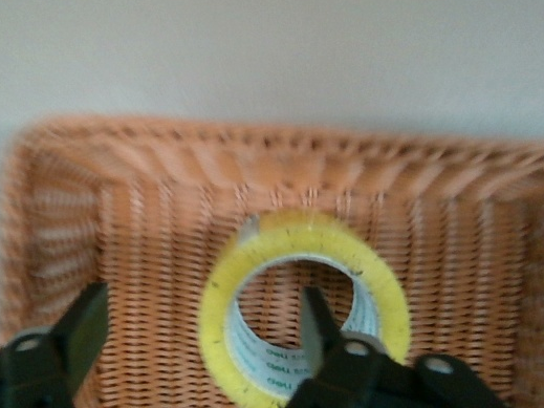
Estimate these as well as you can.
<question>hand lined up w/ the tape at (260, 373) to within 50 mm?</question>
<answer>Nope.</answer>
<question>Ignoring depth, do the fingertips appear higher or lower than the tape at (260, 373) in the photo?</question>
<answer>The fingertips are higher in the photo.</answer>
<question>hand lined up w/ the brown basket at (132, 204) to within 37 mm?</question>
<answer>Nope.</answer>
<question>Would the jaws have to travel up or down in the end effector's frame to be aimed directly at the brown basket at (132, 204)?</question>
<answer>In the gripper's frame, pointing straight at the brown basket at (132, 204) requires the gripper to move up.</answer>
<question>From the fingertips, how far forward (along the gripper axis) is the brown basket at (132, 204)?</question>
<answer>In the gripper's forward direction, the gap from the tips to the brown basket at (132, 204) measures 11.1 cm.</answer>
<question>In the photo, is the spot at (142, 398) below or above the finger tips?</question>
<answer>The spot at (142, 398) appears below the finger tips in the photo.</answer>
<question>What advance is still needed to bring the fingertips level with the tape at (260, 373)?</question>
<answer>Depth-wise, along the approach, the tape at (260, 373) lies in front of the fingers by 5.8 cm.</answer>
